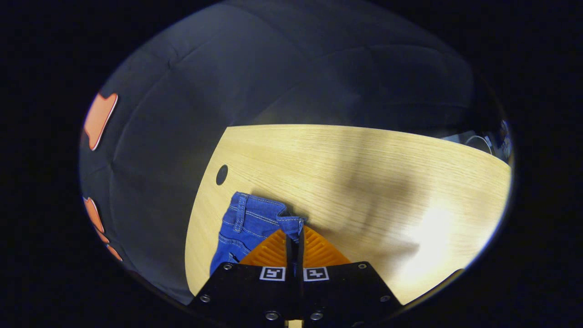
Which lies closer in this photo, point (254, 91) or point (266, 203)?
point (266, 203)

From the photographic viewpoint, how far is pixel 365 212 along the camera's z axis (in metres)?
0.13

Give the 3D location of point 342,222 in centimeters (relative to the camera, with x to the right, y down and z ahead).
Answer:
(5.2, 6.5, 13.6)

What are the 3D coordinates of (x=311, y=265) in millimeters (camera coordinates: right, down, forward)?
(13, 72, 74)

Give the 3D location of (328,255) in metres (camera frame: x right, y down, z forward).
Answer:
(0.025, 0.070, 0.083)

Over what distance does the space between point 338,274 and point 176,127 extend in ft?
1.34

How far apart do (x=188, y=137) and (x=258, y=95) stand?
0.728ft

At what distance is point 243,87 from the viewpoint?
0.972ft

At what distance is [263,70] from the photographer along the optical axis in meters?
0.29

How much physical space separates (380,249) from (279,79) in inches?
17.17

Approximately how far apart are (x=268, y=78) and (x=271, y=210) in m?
0.35

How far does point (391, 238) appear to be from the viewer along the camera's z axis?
0.321 ft

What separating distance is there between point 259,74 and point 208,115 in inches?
6.85

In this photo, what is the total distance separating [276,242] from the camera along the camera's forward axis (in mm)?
104

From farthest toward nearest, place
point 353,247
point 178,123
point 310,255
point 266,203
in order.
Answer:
point 178,123, point 266,203, point 353,247, point 310,255

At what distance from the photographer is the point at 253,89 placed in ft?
1.02

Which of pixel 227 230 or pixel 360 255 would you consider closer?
pixel 360 255

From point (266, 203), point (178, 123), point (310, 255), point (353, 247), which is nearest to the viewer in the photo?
point (310, 255)

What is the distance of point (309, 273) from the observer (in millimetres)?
60

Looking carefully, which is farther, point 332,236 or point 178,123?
point 178,123

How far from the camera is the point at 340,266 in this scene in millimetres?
62

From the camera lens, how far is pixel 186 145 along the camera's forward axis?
0.990 ft

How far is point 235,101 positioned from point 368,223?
1.282 ft
